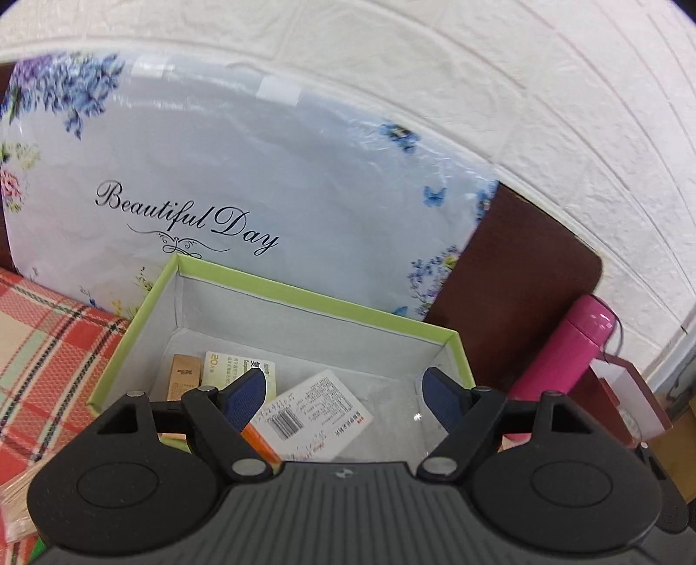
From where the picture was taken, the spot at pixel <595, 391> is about 0.322 m away.
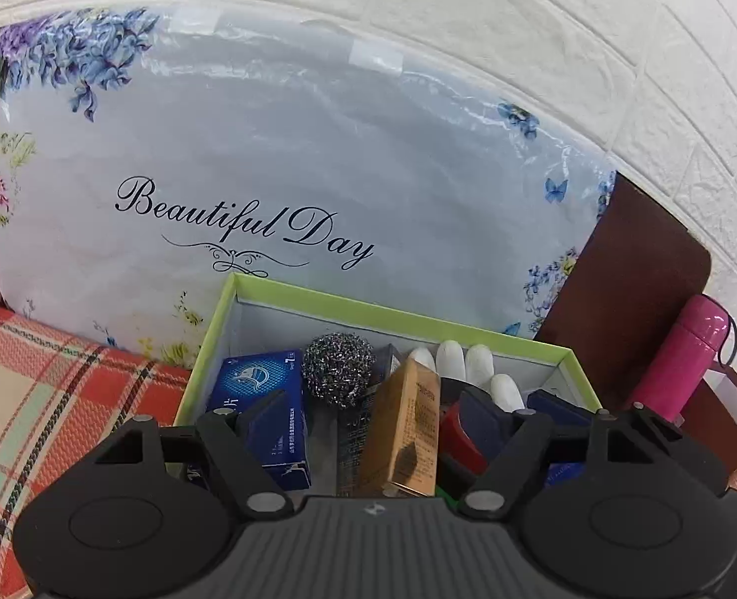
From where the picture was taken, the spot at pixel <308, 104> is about 0.183 m away.
